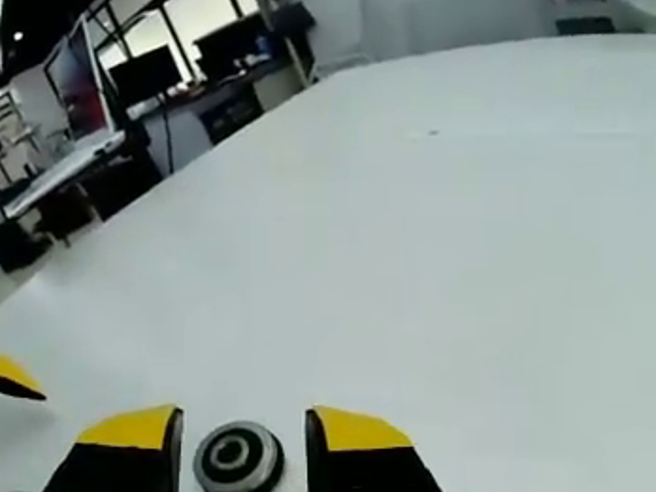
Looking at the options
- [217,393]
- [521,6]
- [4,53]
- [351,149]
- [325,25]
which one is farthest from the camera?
[325,25]

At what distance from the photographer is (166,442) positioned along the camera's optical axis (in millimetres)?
79

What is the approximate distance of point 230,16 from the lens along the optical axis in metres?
3.08

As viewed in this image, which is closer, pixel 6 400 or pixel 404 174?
pixel 6 400

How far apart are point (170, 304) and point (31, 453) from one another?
0.17 m

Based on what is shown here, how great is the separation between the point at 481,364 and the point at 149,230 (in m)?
0.44

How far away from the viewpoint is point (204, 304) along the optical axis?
1.021 feet

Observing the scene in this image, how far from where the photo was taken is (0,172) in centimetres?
305.8

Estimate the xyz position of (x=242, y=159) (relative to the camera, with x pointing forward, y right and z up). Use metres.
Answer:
(0.627, -0.137, 0.141)

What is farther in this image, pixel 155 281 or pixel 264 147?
pixel 264 147

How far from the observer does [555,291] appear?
21.2 cm

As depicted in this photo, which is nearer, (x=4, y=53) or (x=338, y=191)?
(x=338, y=191)

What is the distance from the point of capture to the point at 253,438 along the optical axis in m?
0.17

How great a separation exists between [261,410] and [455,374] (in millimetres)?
105

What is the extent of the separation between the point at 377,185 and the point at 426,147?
91mm

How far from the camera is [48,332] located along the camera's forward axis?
0.34 meters

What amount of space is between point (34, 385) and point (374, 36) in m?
2.34

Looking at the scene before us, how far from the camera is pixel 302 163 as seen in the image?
1.706 feet

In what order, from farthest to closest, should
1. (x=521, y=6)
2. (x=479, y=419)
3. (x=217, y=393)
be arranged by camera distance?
(x=521, y=6) > (x=217, y=393) > (x=479, y=419)

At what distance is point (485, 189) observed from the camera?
1.069 ft

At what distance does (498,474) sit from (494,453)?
0.01 m

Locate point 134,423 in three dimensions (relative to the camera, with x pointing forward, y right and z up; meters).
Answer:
(0.085, -0.046, -0.046)

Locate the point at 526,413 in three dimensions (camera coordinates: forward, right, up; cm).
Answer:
(15.8, 9.6, -7.7)
